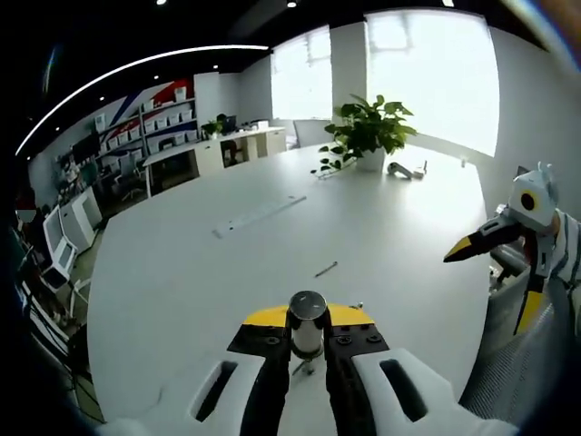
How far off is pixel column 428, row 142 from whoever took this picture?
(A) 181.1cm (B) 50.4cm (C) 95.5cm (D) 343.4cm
A
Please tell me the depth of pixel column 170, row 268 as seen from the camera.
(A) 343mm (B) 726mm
A
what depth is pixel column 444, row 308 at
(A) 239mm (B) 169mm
A
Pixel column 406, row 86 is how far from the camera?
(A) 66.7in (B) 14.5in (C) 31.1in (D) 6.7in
A
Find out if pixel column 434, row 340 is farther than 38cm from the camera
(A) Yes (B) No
B
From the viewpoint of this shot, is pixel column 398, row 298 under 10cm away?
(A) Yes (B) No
B
